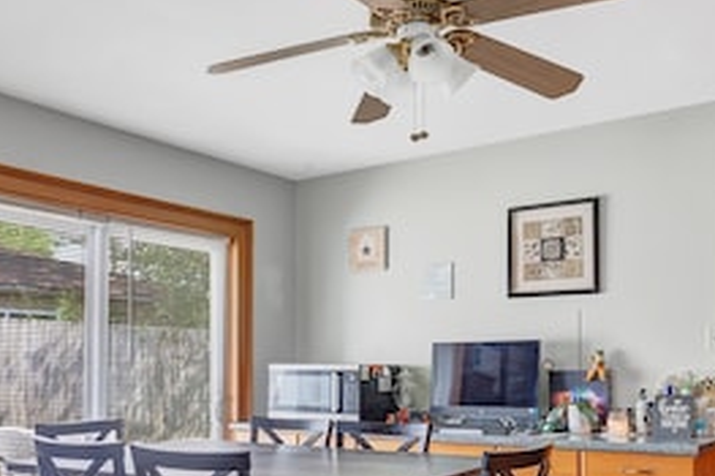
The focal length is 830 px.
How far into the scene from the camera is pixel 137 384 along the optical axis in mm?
4283

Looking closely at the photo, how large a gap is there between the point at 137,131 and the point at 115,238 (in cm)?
56

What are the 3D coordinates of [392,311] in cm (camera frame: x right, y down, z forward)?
(20, 46, 505)

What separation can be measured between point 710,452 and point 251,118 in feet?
8.60

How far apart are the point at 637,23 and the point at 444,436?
2053mm

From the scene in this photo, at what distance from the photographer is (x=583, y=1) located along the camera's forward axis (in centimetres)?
223

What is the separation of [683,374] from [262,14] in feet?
8.56

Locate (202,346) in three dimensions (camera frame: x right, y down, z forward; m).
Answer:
(-0.92, 0.64, 4.79)

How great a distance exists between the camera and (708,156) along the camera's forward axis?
414cm

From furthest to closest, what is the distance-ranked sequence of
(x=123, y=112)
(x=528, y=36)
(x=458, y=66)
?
(x=123, y=112)
(x=528, y=36)
(x=458, y=66)

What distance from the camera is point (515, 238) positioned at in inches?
183

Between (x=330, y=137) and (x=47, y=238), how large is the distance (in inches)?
61.4

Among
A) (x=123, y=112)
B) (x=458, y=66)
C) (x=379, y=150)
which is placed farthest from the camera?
(x=379, y=150)

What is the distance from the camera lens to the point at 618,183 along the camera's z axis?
4.38 metres

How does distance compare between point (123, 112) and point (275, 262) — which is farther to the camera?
point (275, 262)

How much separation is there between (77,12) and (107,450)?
1.53 metres

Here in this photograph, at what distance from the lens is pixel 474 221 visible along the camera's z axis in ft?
15.8

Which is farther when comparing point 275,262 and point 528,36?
point 275,262

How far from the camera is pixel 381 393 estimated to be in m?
4.66

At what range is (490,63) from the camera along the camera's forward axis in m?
2.63

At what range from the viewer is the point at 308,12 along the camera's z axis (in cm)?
297

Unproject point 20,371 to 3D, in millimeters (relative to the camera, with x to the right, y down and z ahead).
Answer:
(-1566, 618, 3715)

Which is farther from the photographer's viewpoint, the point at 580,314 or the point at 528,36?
the point at 580,314
